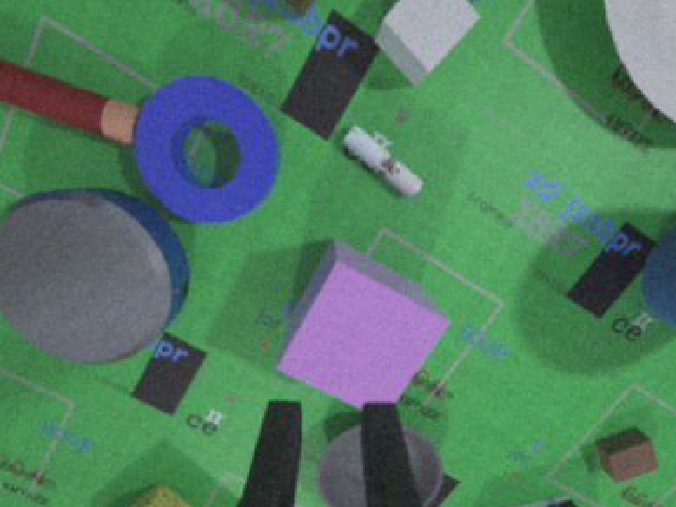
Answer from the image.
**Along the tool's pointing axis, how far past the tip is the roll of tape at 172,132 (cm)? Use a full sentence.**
For the fingertips to be even with the roll of tape at 172,132, the arm must advance 11.0 cm.

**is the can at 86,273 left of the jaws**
yes

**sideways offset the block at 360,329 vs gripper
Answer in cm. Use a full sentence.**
The left/right gap between the gripper fingers and the block at 360,329 measures 1.2 cm right.

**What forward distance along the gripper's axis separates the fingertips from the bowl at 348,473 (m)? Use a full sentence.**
Ignoring sideways offset, the bowl at 348,473 is ahead of the fingertips along the tool axis by 0.120 m.

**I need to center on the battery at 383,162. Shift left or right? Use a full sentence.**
Measured against the claw, the battery at 383,162 lies right.

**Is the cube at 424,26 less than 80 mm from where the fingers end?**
no

